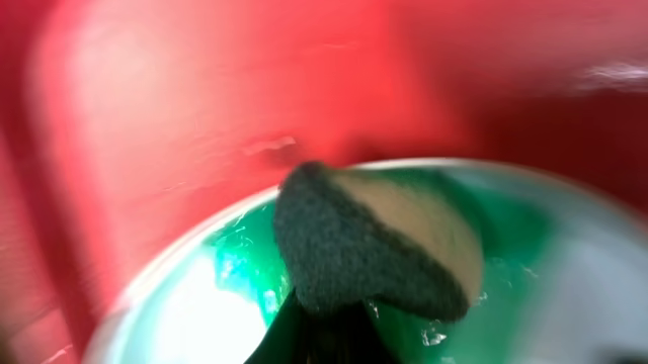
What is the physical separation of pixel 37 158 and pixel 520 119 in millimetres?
140

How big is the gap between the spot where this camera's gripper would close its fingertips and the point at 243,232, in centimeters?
3.0

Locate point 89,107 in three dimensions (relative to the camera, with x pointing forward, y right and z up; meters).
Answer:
(0.091, -0.066, 0.021)

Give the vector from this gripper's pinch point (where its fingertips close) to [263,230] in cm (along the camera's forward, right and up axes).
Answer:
(0.3, -1.7, 2.0)

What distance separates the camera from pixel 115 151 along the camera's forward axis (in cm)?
9.5

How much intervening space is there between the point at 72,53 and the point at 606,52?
0.14 m

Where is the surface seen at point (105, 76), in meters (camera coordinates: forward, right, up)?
(0.089, -0.060, 0.029)

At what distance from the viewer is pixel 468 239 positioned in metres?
0.10

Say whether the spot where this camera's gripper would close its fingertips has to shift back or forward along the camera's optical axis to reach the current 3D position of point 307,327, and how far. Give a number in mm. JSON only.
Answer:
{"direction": "back", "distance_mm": 21}

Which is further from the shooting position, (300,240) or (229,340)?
(229,340)

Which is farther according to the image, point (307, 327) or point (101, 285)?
point (101, 285)

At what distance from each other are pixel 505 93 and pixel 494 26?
1.8cm

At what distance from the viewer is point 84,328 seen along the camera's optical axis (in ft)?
0.38

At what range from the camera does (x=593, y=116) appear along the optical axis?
91 millimetres

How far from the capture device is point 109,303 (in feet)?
0.36

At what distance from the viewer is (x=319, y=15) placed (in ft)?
0.27

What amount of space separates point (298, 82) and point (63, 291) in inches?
4.18

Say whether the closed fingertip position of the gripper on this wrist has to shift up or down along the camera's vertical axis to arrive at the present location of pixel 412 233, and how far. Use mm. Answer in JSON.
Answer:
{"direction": "up", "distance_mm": 20}

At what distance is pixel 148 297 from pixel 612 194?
0.490 feet

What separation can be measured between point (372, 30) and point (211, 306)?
9.6cm

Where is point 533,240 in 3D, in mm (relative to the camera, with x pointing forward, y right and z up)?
(101, 65, -18)

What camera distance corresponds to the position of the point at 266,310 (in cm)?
10.4

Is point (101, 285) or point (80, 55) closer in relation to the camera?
point (80, 55)

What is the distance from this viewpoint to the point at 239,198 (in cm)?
9.9

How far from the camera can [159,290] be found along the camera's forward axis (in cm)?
10.7
